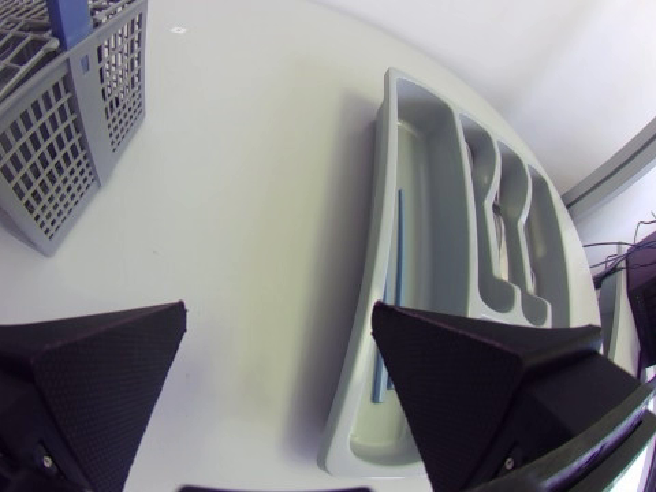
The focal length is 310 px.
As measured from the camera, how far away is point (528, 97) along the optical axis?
563 millimetres

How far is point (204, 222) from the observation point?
0.657ft

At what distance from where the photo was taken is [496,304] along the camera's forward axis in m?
0.244

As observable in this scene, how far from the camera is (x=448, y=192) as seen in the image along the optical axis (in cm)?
27.1

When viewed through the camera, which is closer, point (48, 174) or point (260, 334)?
point (48, 174)

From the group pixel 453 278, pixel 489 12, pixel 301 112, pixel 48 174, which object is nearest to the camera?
pixel 48 174

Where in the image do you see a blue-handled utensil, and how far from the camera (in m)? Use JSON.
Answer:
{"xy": [399, 260], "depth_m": 0.254}

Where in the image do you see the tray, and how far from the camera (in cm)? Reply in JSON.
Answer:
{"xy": [384, 164], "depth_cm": 22.1}

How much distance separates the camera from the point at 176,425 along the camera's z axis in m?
0.142

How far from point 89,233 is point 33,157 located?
77 mm

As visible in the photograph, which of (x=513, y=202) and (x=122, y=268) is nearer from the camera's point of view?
(x=122, y=268)

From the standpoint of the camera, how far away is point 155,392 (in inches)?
3.12

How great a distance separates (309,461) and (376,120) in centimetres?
31.3

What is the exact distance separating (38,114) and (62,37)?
3.8cm

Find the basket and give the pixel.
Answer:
(22, 123)

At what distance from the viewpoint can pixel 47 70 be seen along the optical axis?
2.91 inches

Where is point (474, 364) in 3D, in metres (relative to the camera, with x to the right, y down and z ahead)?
(0.034, 0.027, 0.061)

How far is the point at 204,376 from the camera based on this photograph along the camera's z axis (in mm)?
161

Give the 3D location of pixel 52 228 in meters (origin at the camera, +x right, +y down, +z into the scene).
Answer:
(-0.167, -0.008, 0.135)

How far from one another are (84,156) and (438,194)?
29.4 cm
